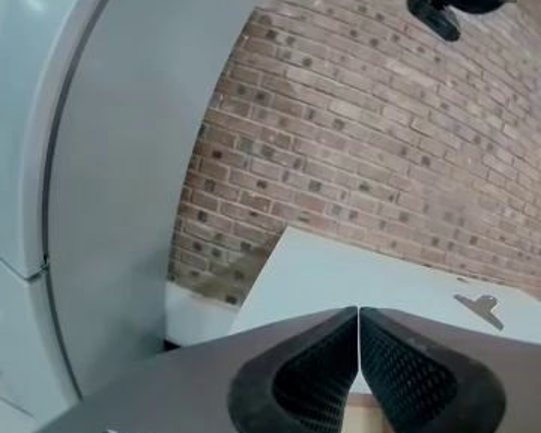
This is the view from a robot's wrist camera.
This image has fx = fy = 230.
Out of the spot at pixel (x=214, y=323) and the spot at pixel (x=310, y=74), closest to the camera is the spot at pixel (x=310, y=74).
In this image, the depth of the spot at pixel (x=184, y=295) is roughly 94.3 centimetres.
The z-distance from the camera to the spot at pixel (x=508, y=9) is 41.4 centimetres.
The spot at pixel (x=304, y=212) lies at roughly 80.3 centimetres from the camera.
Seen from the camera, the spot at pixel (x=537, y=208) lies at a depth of 59.0 centimetres.
